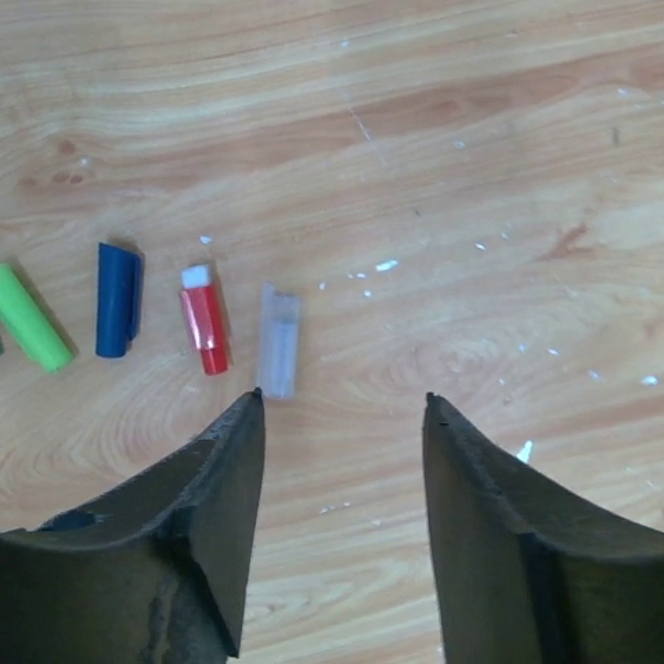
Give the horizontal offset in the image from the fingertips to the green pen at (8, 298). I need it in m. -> Left 0.121 m
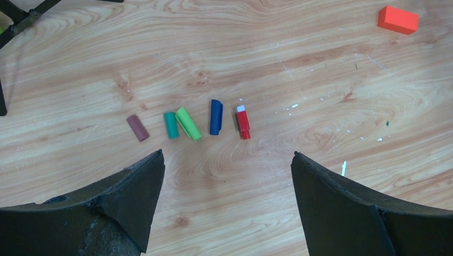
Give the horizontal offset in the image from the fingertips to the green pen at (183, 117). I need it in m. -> Left 0.053 m
